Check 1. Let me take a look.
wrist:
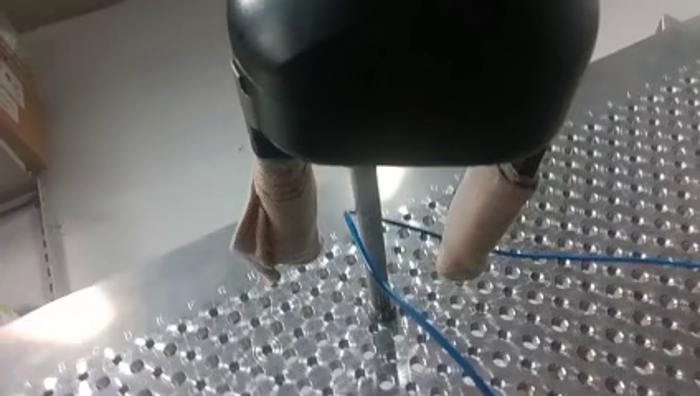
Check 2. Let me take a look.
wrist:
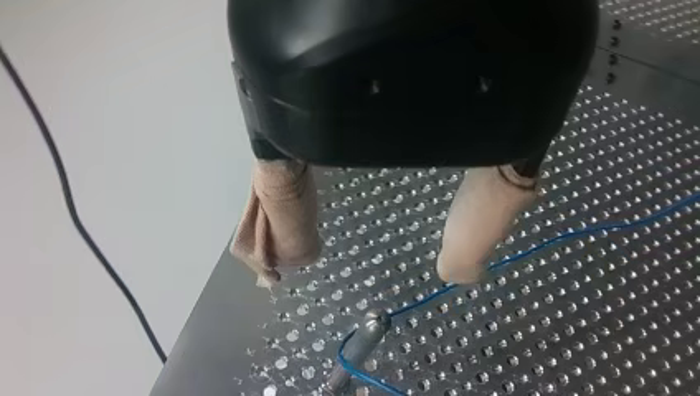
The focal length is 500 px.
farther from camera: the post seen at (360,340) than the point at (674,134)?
No.
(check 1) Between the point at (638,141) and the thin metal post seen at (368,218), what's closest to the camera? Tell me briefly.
The thin metal post seen at (368,218) sits closer.
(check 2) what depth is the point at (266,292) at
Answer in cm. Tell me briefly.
I'd estimate 37.1 cm.
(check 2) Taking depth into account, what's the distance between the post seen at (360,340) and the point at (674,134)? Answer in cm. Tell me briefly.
45.3 cm or so.
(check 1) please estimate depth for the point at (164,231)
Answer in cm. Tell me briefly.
It's 126.4 cm away.
